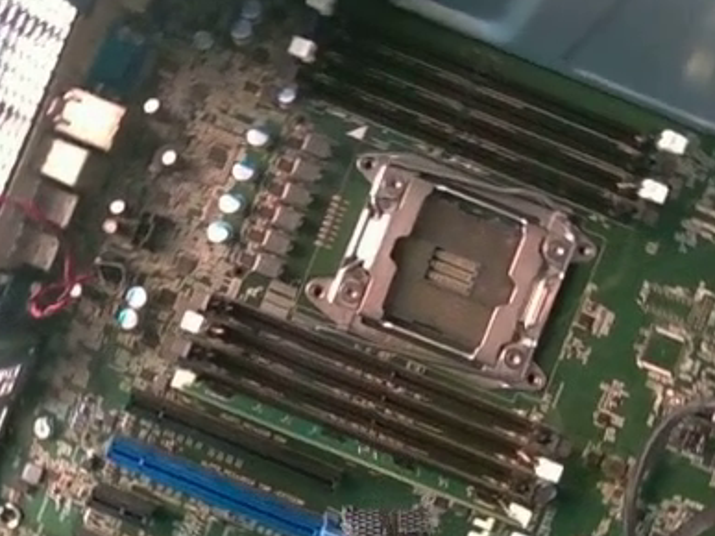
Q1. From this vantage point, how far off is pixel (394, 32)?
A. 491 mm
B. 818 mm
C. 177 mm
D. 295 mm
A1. D. 295 mm

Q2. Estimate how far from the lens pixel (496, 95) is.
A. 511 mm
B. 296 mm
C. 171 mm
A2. B. 296 mm

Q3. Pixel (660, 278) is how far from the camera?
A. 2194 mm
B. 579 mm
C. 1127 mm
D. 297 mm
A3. D. 297 mm

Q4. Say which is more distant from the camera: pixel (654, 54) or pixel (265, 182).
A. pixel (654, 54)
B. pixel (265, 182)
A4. B. pixel (265, 182)

